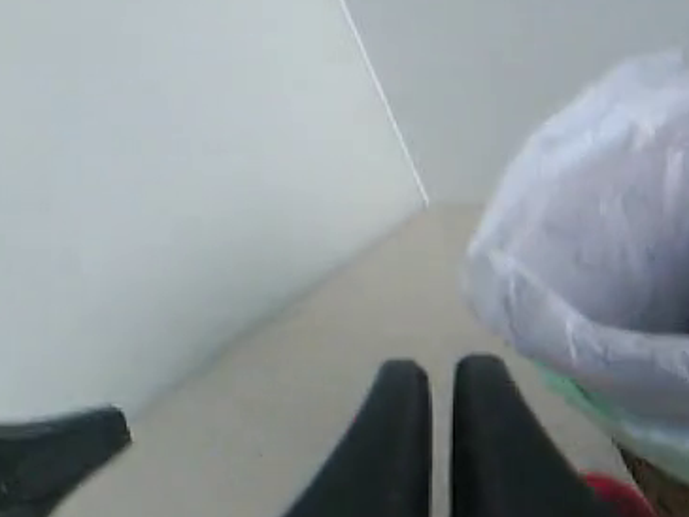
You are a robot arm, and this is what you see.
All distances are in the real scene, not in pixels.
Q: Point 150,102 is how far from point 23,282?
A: Measured point to point, point 23,282 and point 150,102 are 22.3cm apart.
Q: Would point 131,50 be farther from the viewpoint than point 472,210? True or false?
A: False.
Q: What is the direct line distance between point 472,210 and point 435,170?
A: The direct distance between point 472,210 and point 435,170 works out to 7.0cm.
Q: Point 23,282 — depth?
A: The estimated depth of point 23,282 from the camera is 99.1cm.
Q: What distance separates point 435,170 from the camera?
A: The depth of point 435,170 is 116.3cm.
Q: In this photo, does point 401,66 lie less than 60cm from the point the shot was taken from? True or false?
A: False.
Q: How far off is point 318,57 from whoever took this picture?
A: The z-distance from the camera to point 318,57 is 111.9cm.
